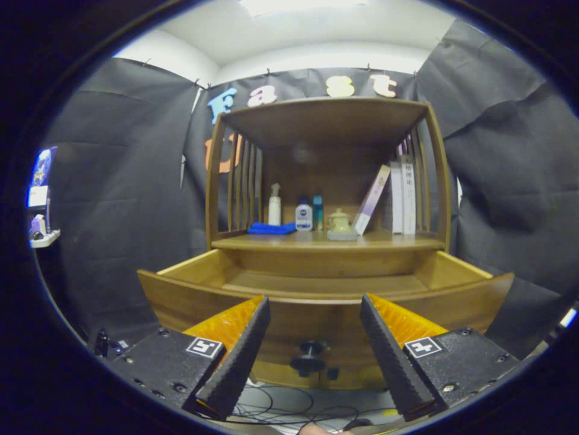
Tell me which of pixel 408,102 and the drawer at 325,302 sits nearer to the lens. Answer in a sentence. Out of pixel 408,102 and the drawer at 325,302, closest to the camera is the drawer at 325,302.
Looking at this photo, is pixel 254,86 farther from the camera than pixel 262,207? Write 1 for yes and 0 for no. 1
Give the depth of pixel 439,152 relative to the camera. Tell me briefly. Pixel 439,152 sits 0.286 m from the camera.
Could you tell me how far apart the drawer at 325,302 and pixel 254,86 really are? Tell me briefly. Straight-line distance, the drawer at 325,302 to pixel 254,86: 1.575 m.
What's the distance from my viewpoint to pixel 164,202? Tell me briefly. Pixel 164,202 is at a depth of 1.034 m.
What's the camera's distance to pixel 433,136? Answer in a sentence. In this image, the depth of pixel 433,136 is roughly 0.298 m.
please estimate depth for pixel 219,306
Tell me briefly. The camera's distance to pixel 219,306 comes out to 0.187 m.
